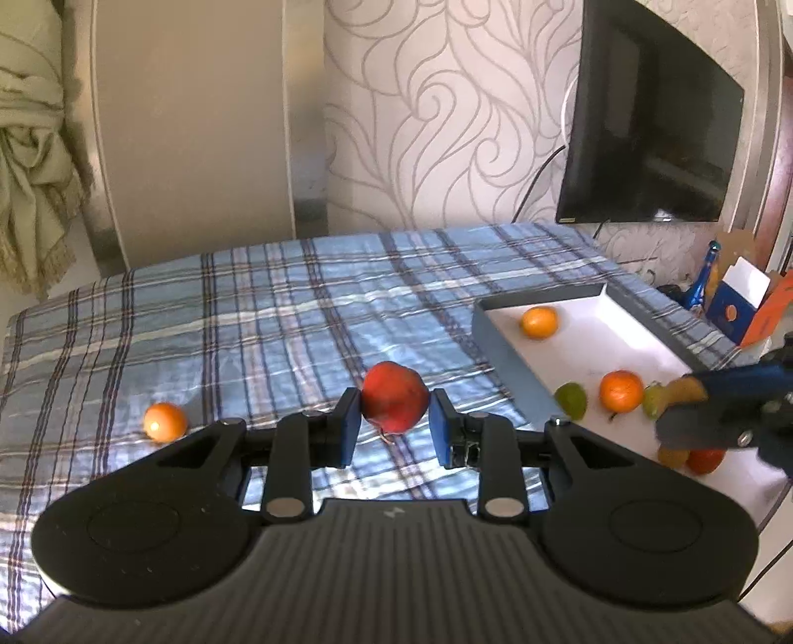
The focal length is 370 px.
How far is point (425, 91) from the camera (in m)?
0.543
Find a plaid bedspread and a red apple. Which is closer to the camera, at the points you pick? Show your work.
Plaid bedspread: at (307, 317), depth ≈ 36.8 cm
Red apple: at (394, 402), depth ≈ 14.1 cm
Compare the depths: 14.1 < 36.8
Closer to the camera: red apple
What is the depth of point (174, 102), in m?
0.381
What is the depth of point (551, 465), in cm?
8.0
